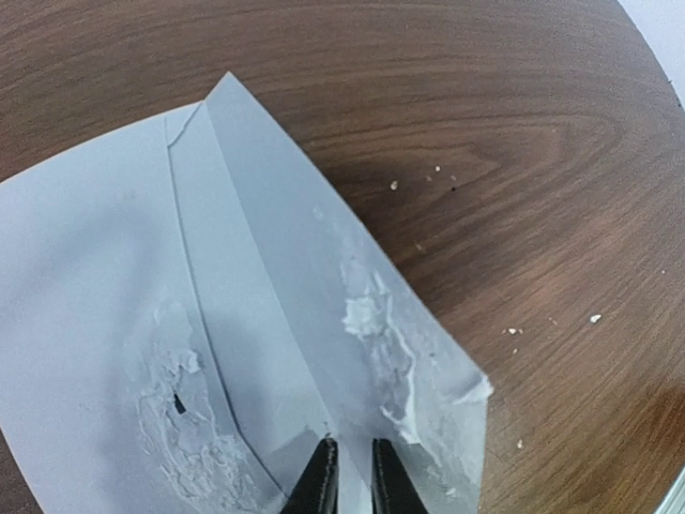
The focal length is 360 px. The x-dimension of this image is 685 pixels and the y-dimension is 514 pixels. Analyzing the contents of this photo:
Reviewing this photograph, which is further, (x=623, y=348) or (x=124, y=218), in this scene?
(x=623, y=348)

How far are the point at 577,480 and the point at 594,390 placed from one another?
0.05 meters

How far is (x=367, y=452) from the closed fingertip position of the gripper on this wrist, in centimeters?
0.9

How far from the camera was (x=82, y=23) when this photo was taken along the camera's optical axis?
0.10 m

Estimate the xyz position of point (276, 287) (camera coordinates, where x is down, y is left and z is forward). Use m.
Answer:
(0.006, 0.023, 0.110)

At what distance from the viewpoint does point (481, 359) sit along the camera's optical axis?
12.9 centimetres

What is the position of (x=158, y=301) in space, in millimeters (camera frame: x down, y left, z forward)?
(10, 59, 100)

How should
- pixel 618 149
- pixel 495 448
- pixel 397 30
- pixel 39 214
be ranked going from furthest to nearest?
pixel 618 149, pixel 397 30, pixel 495 448, pixel 39 214

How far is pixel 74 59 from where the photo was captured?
0.330 feet

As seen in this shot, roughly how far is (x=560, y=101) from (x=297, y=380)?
20.9cm

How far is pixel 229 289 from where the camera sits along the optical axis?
10.7 cm

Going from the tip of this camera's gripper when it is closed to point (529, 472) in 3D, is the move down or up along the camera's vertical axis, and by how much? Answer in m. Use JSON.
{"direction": "down", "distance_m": 0.037}

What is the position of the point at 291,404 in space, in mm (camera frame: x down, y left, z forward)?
(42, 19, 105)

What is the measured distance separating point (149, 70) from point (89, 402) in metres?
0.12

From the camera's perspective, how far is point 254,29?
126mm

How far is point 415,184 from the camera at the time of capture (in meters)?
0.13

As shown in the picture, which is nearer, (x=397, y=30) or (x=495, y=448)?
(x=495, y=448)

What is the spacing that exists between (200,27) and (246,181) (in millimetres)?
78

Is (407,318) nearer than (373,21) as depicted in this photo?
Yes

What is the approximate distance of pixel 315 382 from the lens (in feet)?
0.36

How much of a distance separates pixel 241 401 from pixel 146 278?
0.157 ft

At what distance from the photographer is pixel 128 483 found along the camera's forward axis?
0.281 ft

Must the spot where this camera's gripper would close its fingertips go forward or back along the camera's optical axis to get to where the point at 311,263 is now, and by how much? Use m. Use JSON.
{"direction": "forward", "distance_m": 0.019}

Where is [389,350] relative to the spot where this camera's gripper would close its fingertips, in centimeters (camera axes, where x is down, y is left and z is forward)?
(-2.7, -1.1, 1.7)

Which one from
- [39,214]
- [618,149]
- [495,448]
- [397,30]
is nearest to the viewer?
[39,214]

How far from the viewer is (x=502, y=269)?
0.456 feet

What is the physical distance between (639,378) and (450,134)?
179 millimetres
